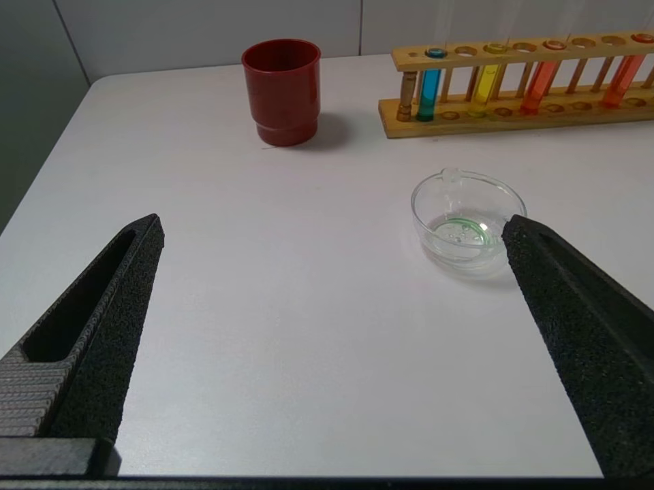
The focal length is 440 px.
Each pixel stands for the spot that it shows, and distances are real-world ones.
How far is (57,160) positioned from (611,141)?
0.605 m

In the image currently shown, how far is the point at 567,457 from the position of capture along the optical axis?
0.879 ft

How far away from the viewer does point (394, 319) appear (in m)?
0.333

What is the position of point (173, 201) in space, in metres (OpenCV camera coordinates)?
(-0.153, -0.044, 0.427)

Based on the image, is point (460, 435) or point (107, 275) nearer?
point (107, 275)

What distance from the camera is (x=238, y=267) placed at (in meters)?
0.370

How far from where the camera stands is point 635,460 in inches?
3.03

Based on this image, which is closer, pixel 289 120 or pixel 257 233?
pixel 257 233

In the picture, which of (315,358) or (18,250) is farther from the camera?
(18,250)

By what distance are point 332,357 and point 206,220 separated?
18.3cm

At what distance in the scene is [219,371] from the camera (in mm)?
305

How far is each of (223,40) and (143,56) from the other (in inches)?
4.77

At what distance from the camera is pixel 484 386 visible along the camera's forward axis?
0.298m

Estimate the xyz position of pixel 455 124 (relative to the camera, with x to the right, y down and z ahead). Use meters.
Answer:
(0.139, -0.131, 0.488)

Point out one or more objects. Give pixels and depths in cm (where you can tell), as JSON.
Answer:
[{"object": "beaker", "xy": [466, 224]}, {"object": "dark red cup", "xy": [281, 91], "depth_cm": 43.3}]

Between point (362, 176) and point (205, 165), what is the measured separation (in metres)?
0.168

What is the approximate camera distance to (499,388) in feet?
0.973

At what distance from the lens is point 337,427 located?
28.0 cm
